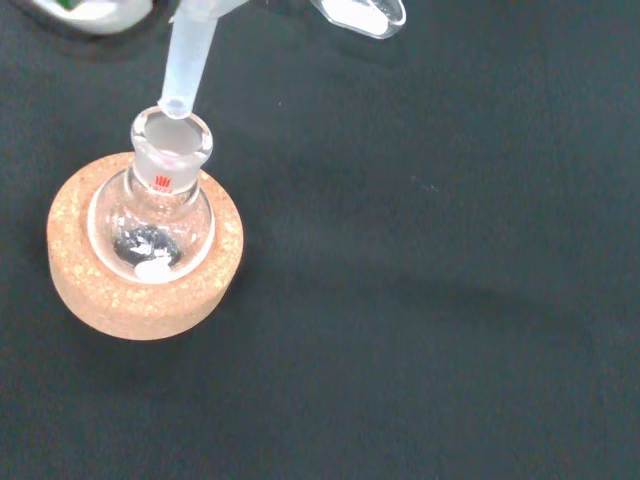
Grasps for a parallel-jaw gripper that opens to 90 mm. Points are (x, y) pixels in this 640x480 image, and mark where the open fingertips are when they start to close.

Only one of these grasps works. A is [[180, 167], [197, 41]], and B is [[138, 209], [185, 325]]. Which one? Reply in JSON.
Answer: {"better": "A", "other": "finger_hits_object"}

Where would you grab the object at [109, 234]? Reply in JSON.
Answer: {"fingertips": [[127, 123], [238, 117]]}

